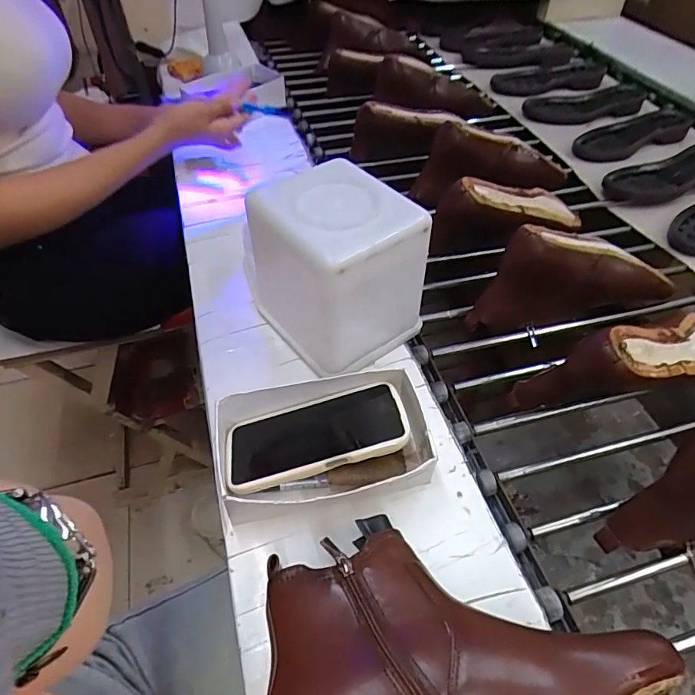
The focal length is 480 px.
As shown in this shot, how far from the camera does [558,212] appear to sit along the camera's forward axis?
2.403 ft

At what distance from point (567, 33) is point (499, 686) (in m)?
1.742

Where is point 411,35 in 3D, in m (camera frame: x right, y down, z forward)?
(0.219, -1.067, 1.633)

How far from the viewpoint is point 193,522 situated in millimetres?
1146

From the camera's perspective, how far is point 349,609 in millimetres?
335

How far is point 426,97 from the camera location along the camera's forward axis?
105.9cm

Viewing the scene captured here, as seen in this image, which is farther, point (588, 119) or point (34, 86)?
point (588, 119)

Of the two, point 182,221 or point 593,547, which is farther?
point 182,221

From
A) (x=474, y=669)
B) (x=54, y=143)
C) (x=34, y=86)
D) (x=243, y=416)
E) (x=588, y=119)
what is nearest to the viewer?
(x=474, y=669)

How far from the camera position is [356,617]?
330 millimetres

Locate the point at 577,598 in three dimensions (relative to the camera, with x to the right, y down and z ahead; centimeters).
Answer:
(20.0, 21.9, 41.5)

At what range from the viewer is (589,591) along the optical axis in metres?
0.421

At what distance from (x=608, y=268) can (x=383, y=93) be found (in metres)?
0.696

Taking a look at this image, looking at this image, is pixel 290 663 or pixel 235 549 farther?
pixel 235 549

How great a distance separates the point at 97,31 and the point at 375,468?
4.311 feet

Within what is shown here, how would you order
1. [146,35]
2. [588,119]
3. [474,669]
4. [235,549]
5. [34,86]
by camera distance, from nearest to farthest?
[474,669], [235,549], [34,86], [588,119], [146,35]

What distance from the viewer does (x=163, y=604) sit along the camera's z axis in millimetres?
480

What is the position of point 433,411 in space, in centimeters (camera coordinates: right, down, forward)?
(9.0, 6.7, 49.8)

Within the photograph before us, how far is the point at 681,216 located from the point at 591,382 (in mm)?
506

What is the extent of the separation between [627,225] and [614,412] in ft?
1.060

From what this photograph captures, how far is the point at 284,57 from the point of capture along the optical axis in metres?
1.375

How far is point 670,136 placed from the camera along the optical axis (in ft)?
3.198

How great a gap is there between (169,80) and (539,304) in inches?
42.86
